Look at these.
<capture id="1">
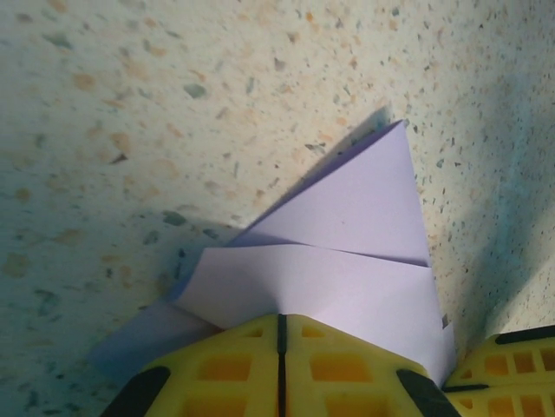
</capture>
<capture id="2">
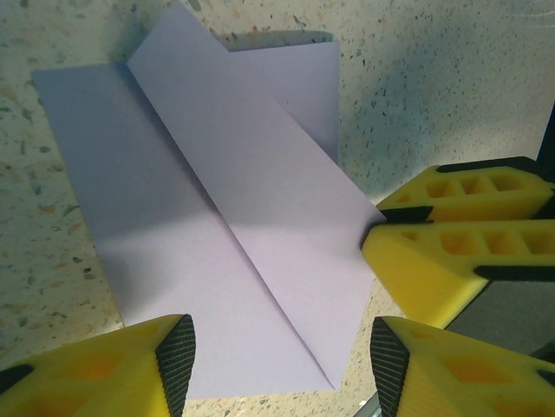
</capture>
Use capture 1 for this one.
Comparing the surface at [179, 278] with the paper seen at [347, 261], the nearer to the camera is the surface at [179, 278].
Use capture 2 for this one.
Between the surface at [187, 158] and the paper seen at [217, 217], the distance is one inch.
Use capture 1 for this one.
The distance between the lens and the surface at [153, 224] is three inches.
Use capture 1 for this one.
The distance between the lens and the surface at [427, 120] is four inches.
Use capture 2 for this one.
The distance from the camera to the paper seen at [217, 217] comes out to four inches.
